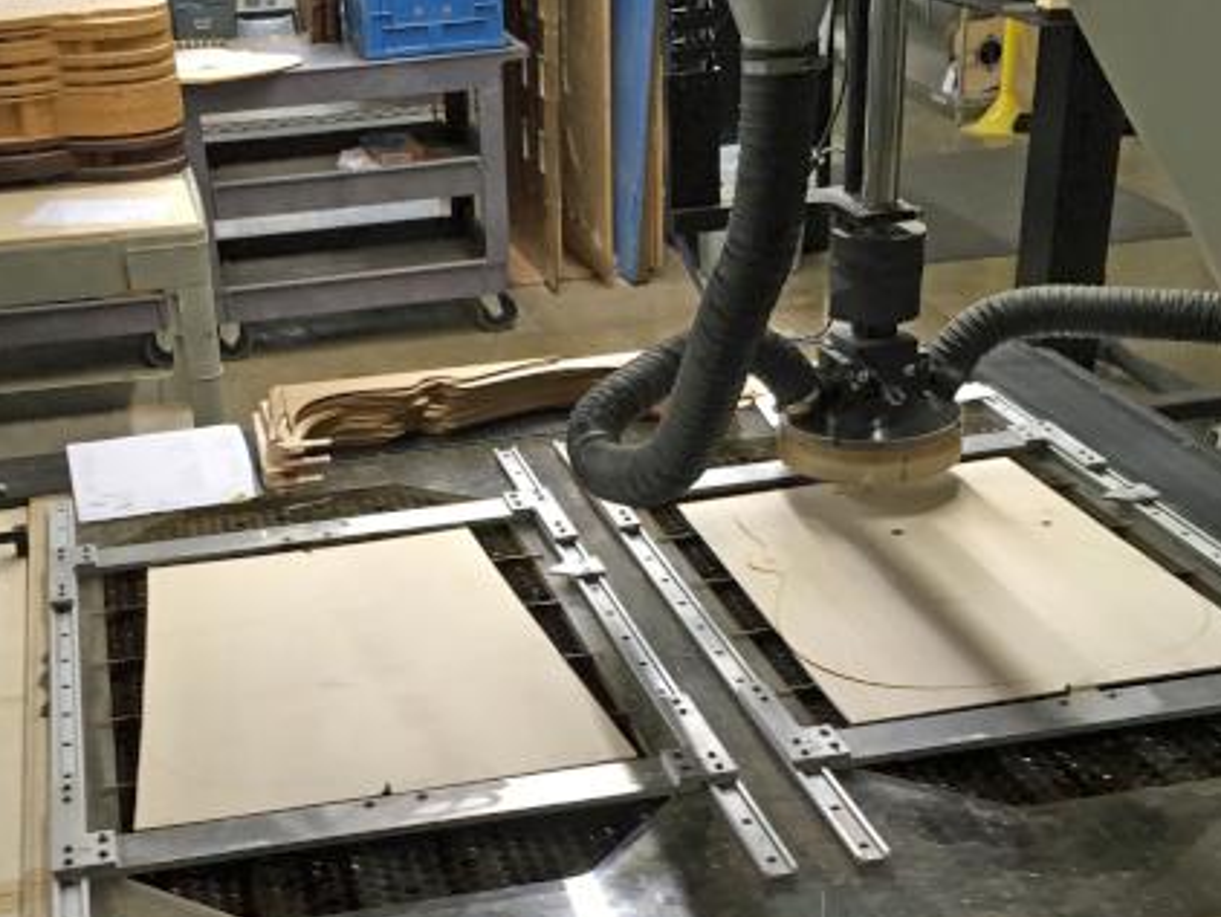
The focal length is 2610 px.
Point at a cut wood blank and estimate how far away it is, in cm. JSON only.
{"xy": [964, 594], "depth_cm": 256.5}
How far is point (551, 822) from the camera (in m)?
2.284
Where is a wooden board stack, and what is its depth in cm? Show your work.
Location: (409, 409)
Endpoints: (256, 438), (629, 357)
Apparent size = sqrt((629 - 256)^2 + (438 - 357)^2) = 382 px
Physical size: about 44.4 cm
Distance = focal length * physical size / apparent size = 2610 * 44.4 / 382 = 303.4 cm
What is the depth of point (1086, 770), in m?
2.303
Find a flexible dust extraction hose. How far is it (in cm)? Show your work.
Location: (719, 316)
Endpoints: (632, 501), (817, 62)
Apparent size = sqrt((817 - 632)^2 + (501 - 62)^2) = 476 px
Physical size: about 39.4 cm
Distance = focal length * physical size / apparent size = 2610 * 39.4 / 476 = 216.0 cm
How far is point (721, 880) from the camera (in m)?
2.182
